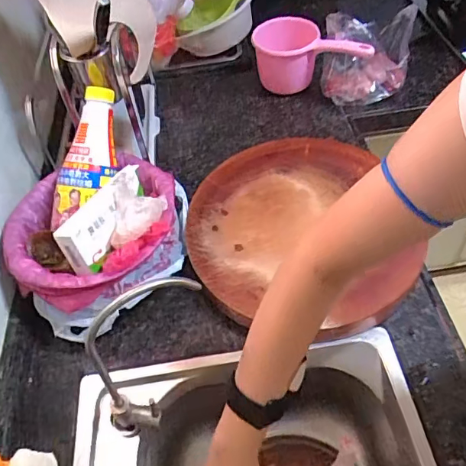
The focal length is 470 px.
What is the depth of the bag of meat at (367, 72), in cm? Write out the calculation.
Endpoints: (340, 12), (340, 106)
Actual size ≈ 19.1 cm
Apparent size = 106 − 12 = 94 px
Distance = focal length × actual size ÷ apparent size = 470 × 19.1 ÷ 94 = 95.5 cm
